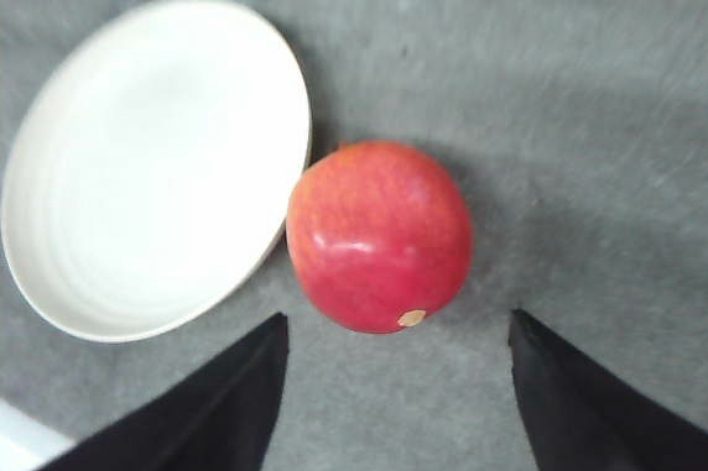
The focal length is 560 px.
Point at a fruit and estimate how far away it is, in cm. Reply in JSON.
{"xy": [379, 225], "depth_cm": 20.3}
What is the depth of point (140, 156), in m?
0.340
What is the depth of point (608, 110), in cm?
26.1
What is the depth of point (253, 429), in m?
0.100
